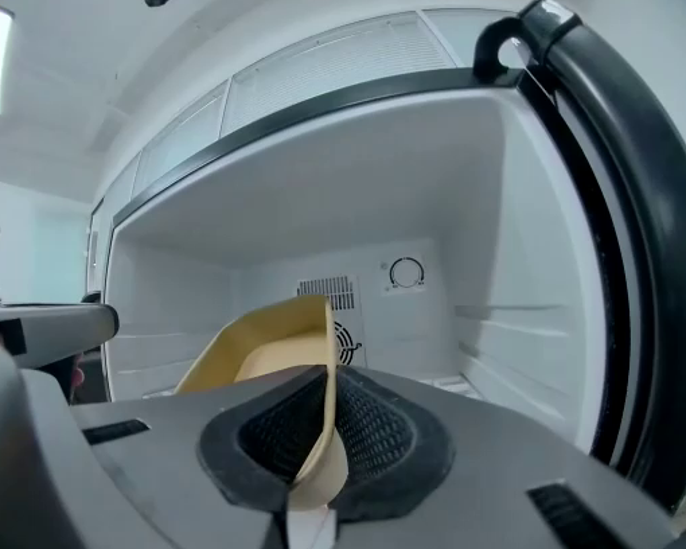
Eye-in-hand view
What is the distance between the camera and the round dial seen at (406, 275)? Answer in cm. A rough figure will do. approximately 27 centimetres
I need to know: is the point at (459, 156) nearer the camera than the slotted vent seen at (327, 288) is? yes
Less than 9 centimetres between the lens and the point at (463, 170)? no
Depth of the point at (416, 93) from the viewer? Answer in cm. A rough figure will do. approximately 8 centimetres
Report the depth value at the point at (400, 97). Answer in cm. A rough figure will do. approximately 8 centimetres
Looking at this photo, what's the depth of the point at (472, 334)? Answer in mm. approximately 173 millimetres
